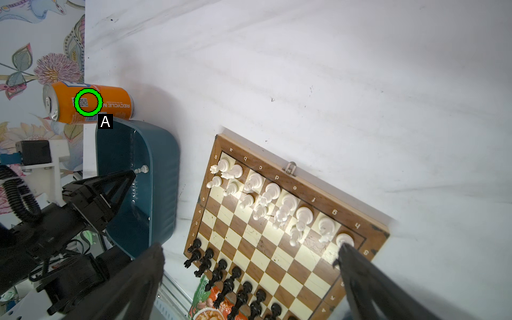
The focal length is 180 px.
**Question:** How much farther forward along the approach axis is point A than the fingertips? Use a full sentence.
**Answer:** The axial distance from the jaws to point A is 244 millimetres.

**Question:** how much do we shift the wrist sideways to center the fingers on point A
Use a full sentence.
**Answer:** Laterally, point A lies away from the gripper tips by 267 millimetres left.

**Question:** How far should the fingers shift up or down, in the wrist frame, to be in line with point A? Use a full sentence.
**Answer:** For the arm to point straight at point A, its up/down shift in the gripper's own frame is 21 millimetres up.

